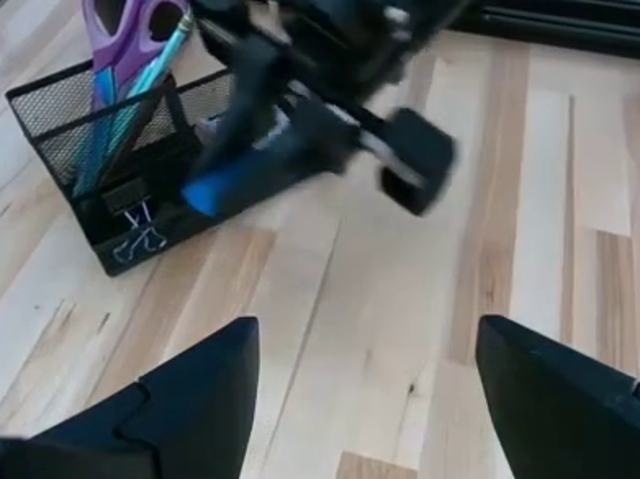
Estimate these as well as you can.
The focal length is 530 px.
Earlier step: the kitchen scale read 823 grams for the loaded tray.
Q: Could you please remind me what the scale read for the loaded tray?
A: The scale read 823 grams for the loaded tray.
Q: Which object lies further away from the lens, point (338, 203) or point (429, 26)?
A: point (338, 203)
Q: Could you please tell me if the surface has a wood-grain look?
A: Yes, the surface has a wood-grain look.
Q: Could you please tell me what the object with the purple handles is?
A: It is a pair of scissors.
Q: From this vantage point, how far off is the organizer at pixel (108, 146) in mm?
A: about 370mm
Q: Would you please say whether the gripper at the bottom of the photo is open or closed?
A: It is open.
